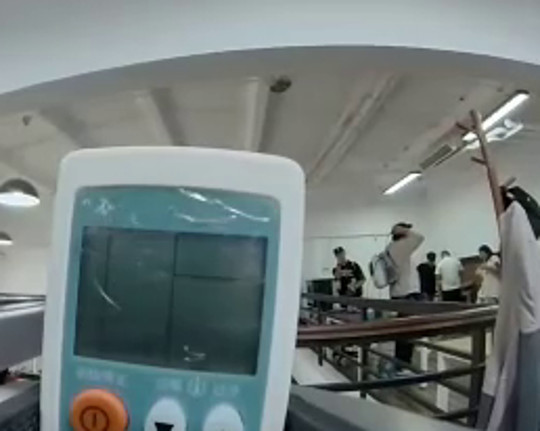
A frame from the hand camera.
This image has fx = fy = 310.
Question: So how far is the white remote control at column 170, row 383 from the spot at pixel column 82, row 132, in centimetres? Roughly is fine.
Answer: Around 455 cm, point to point.

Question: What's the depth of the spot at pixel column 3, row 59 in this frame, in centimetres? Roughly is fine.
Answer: It's 115 cm away.

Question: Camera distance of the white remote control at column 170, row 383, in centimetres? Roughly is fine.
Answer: 6 cm.

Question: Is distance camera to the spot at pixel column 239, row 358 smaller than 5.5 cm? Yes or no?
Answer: No

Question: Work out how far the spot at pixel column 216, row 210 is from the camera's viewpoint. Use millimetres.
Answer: Approximately 72 mm.

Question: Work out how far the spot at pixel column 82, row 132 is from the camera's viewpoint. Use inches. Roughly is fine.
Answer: Around 145 in.

